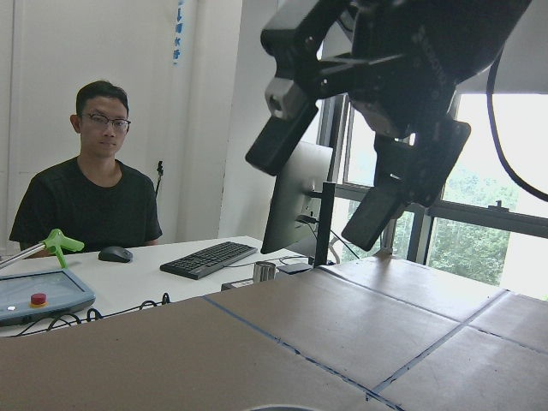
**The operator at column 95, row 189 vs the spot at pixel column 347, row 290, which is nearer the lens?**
The spot at pixel column 347, row 290

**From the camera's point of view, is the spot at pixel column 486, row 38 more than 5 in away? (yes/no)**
Yes

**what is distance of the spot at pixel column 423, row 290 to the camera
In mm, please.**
Around 1055 mm

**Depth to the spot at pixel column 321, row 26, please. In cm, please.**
Around 20.7 cm

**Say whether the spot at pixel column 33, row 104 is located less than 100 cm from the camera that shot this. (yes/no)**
No

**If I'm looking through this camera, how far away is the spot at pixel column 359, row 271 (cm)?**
Around 115.6 cm

